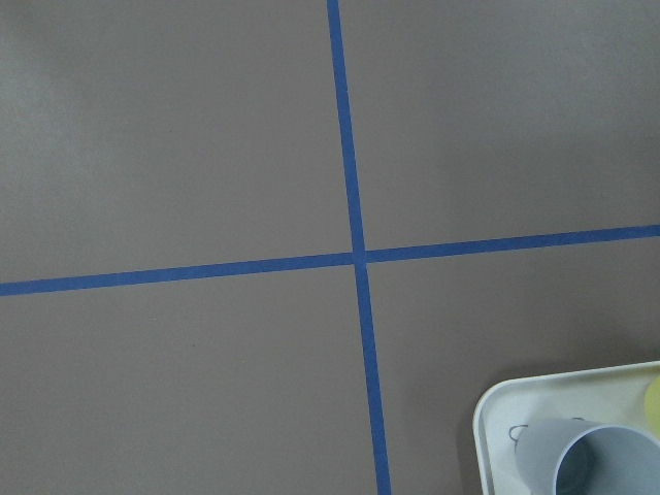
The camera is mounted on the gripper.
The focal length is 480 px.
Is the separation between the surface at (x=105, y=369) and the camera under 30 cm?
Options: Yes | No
No
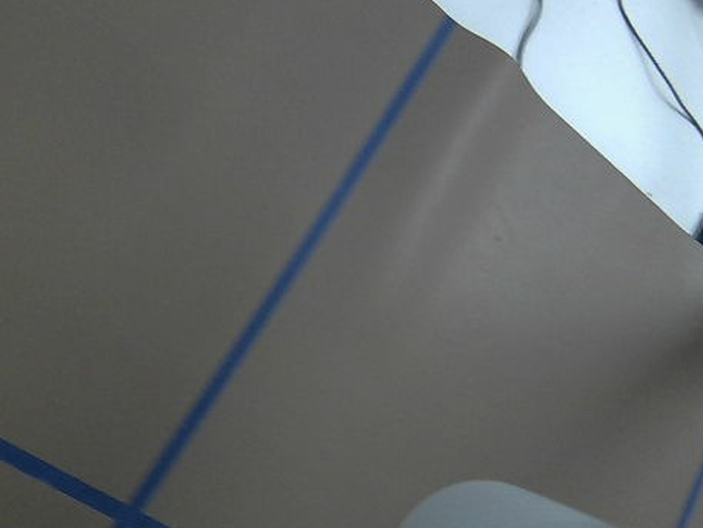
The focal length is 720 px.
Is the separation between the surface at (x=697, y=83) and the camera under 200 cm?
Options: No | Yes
Yes
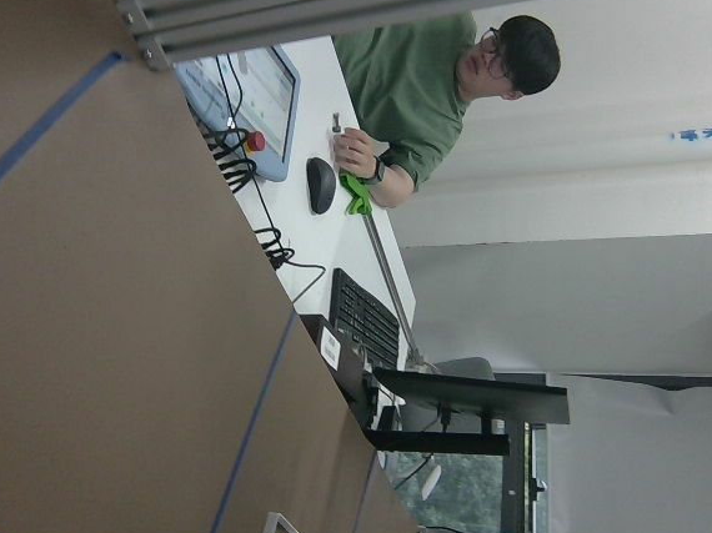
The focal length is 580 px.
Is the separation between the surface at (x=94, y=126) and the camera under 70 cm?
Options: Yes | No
Yes
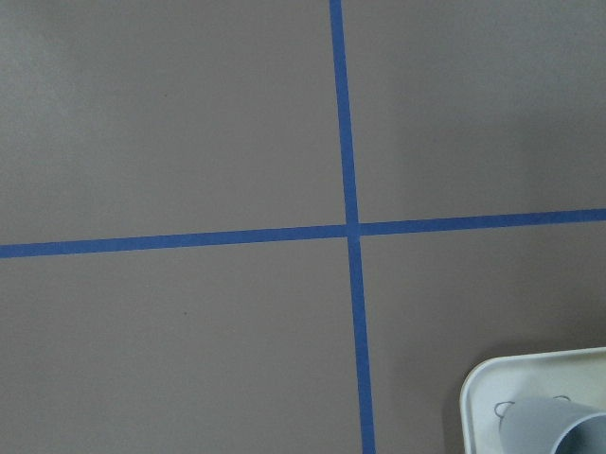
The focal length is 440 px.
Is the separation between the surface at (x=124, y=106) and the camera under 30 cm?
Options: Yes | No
No
